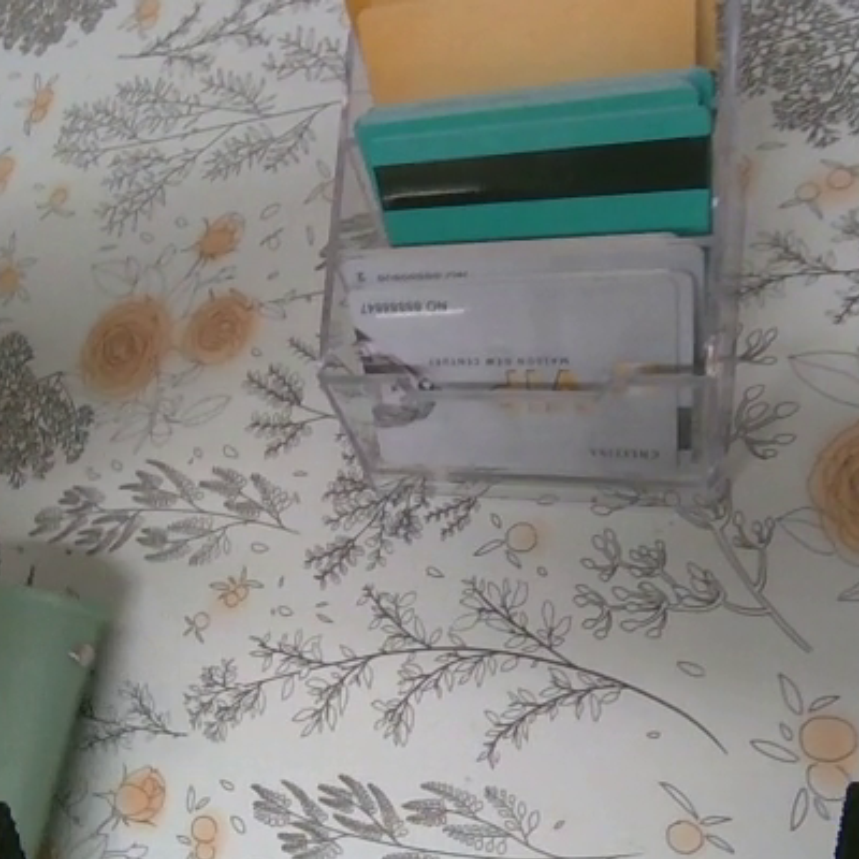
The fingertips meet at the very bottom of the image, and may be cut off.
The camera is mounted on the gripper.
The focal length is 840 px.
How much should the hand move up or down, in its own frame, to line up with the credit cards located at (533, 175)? 60 mm up
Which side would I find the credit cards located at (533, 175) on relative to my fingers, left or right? right
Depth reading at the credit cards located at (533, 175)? about 209 mm
